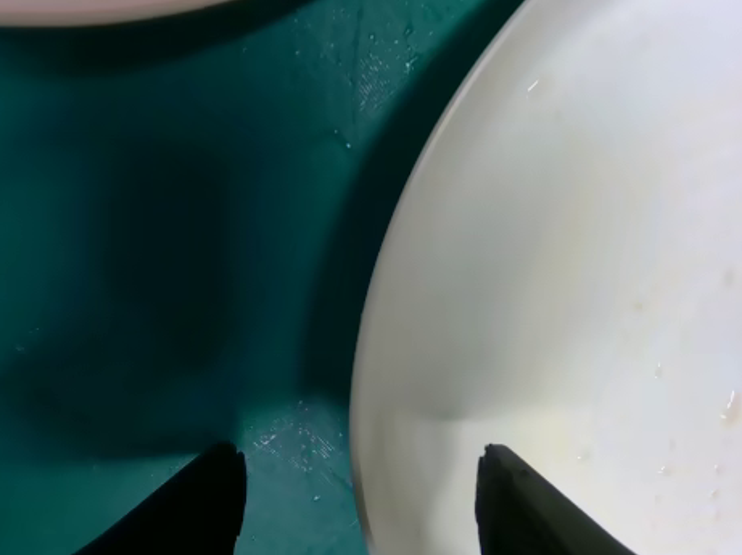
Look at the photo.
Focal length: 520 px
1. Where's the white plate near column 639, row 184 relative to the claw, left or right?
Right.
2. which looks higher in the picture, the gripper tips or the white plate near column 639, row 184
The white plate near column 639, row 184.
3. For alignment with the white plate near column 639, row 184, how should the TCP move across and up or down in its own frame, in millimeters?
57 mm right, then 44 mm up.
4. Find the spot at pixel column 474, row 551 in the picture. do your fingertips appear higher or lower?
Higher.
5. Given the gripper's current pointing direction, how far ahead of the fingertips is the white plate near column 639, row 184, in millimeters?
About 33 mm.
